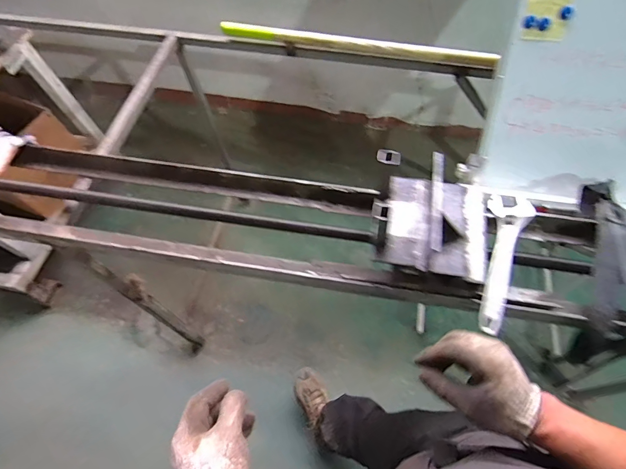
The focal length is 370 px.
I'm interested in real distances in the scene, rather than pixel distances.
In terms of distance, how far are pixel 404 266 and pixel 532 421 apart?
11.24 inches

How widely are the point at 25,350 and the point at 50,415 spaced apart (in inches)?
9.47

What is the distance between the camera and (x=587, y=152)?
91.2 centimetres

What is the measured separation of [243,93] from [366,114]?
2.176ft

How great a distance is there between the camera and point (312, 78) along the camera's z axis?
187.2 cm

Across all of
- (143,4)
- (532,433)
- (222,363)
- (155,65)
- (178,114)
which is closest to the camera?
(532,433)

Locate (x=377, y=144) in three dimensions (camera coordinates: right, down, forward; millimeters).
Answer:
(366, -498, 2031)

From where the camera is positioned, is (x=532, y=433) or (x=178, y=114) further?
(x=178, y=114)

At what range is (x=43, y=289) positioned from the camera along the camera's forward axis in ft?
5.272

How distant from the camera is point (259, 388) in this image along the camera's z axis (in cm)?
146.8

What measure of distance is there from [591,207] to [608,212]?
0.083m

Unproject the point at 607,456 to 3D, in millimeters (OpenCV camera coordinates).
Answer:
(321, 243, 372)

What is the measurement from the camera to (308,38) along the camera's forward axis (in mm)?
1052

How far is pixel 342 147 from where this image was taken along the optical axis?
203.0 centimetres

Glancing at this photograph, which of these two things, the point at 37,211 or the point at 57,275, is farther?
the point at 57,275

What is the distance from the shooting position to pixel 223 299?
1616 millimetres

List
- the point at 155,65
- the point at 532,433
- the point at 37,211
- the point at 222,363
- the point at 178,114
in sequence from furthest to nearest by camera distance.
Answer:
the point at 178,114, the point at 222,363, the point at 155,65, the point at 37,211, the point at 532,433

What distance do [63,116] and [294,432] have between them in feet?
5.006

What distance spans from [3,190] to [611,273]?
1205mm

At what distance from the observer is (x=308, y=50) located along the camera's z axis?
3.538ft

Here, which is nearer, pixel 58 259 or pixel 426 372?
pixel 426 372

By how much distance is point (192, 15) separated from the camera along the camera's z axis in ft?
5.529

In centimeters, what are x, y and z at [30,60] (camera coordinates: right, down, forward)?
(-100.9, -62.9, 146.6)
